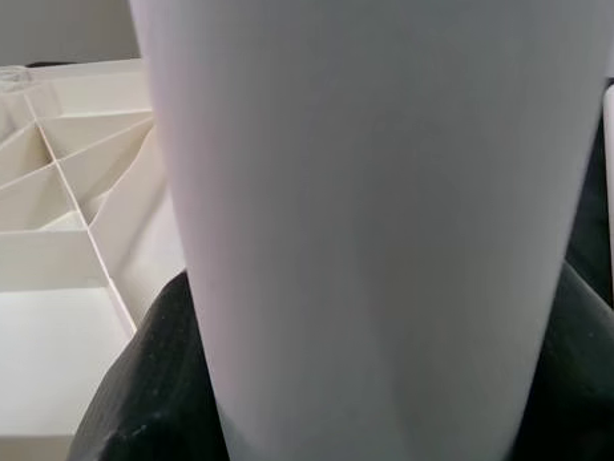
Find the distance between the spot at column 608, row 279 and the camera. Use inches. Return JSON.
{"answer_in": 10}
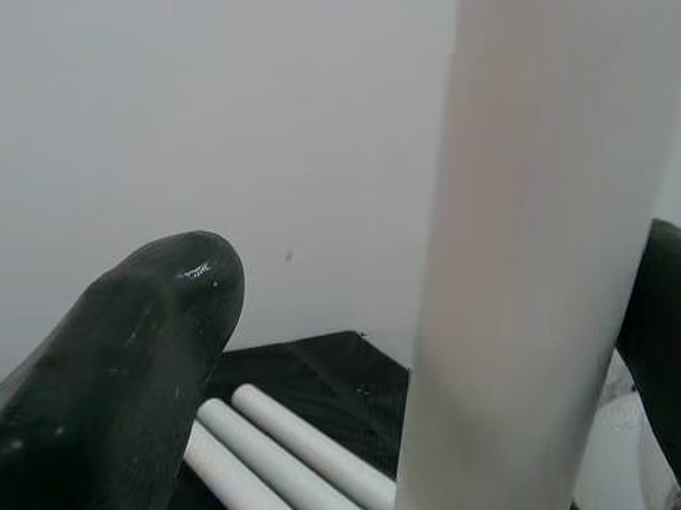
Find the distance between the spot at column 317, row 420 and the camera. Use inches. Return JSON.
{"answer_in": 23}
